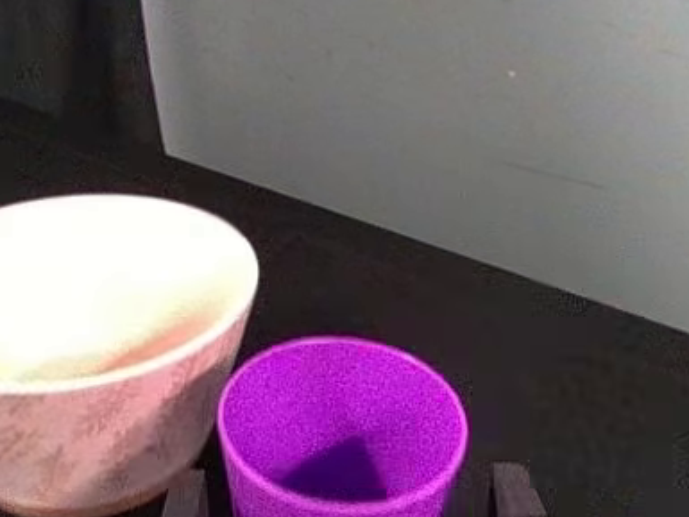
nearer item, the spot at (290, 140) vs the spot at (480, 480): the spot at (480, 480)
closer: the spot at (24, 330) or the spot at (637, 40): the spot at (24, 330)
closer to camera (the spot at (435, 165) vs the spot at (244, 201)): the spot at (244, 201)
